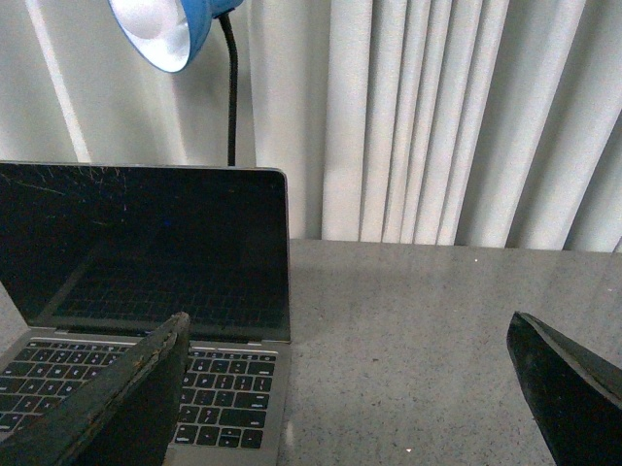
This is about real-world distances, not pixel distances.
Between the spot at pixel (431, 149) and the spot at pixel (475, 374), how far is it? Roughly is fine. About 30cm.
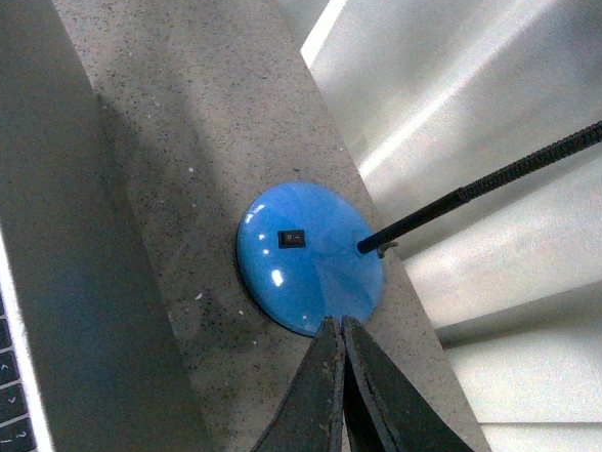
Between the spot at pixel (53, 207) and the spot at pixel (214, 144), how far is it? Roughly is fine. About 26cm.
